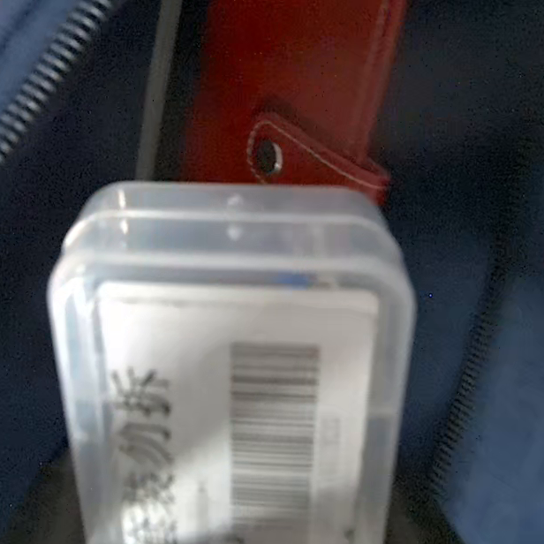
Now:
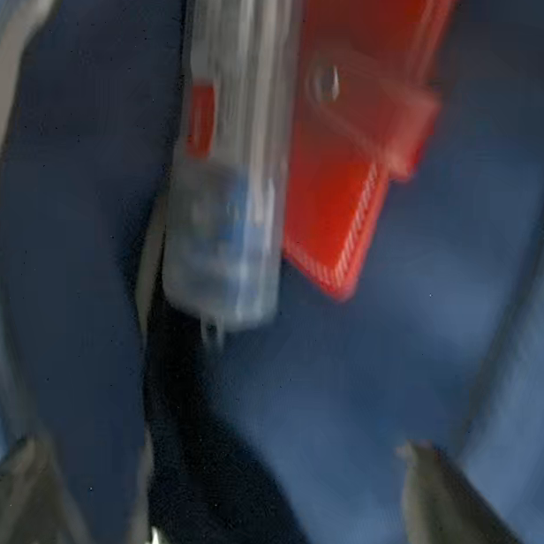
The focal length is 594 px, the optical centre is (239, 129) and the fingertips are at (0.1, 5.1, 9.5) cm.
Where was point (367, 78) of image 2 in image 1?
[310, 151]
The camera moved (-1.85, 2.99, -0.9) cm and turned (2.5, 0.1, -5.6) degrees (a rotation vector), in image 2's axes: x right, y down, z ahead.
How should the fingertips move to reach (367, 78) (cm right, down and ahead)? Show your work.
Match in image 1: (310, 151)
Lens distortion: small
Corrected for the turn = (310, 151) rotated by (-2.5, -0.1, 5.6) degrees = (305, 184)
Parallax in y = 184 - 78 = 106 px
Pixels from centre = 184 - 129 = 55 px
Depth = (focal length * move down - pixels from centre * move ahead) / parallax = (594 * 2.99 - 55 * (-0.9)) / 106 = (1776.06 - (-49.5)) / 106 = 1825.56 / 106 = 17.2 cm
Right of the camera = (x - centre x) * depth / focal length = (367 - 239) * 17.2 / 594 = 3.7 cm
Down from the camera = (y - centre y) * depth / focal length = (78 - 129) * 17.2 / 594 = -1.5 cm
From the fingertips = (right, down, depth) - fingertips = (3.7, -1.5, 17.2) - (0.1, 5.1, 9.5) = (3.6, -6.6, 7.7) cm
Between the fingers? no
